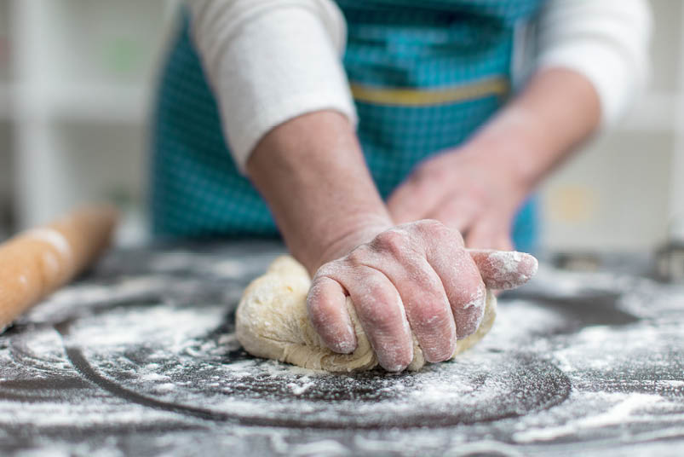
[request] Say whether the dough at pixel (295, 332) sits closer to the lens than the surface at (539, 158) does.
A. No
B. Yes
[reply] B
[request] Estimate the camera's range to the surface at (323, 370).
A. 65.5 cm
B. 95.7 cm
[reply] A
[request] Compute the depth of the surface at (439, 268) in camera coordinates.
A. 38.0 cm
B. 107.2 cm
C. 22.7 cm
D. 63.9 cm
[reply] D
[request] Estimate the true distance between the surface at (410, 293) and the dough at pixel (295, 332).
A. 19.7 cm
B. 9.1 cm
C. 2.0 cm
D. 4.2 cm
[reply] B
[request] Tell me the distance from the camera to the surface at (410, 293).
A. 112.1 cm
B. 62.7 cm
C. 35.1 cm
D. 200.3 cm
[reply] B
